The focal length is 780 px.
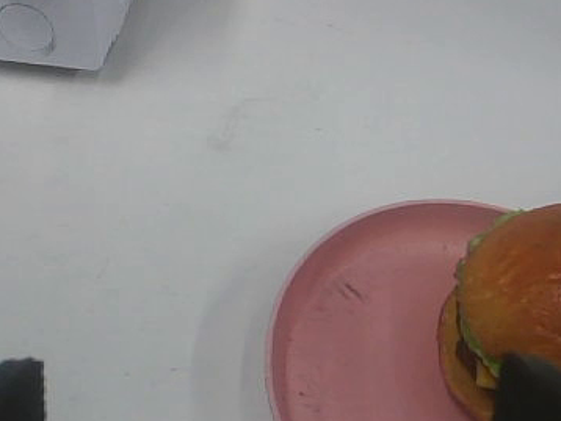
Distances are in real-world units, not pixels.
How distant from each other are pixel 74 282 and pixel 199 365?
0.283 ft

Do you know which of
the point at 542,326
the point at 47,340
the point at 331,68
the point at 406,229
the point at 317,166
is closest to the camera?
the point at 542,326

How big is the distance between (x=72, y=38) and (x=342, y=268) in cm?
22.7

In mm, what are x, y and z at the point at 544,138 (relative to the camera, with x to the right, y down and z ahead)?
(178, -49, 533)

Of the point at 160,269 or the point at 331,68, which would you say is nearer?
the point at 160,269

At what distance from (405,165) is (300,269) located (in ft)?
0.435

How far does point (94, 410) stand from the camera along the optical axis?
38.0cm

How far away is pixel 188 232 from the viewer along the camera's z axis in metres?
0.456

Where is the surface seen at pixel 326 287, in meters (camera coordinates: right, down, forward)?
(0.025, 0.042, 0.427)

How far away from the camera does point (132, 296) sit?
42.4cm

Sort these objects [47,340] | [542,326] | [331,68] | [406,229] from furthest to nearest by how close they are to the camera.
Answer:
[331,68] > [406,229] > [47,340] > [542,326]

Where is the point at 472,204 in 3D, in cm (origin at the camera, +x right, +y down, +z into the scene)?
(10.9, -0.4, 44.6)

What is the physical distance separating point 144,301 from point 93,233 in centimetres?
5.6

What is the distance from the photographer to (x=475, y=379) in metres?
0.365

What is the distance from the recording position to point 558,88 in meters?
0.570

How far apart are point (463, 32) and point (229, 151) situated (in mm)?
225

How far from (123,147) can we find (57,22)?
0.087 meters

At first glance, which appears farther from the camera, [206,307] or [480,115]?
[480,115]

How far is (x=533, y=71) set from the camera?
581 mm

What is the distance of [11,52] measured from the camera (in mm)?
509

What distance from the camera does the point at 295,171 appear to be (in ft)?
1.625

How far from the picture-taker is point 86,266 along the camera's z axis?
43.5cm

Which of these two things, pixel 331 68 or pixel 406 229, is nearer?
pixel 406 229
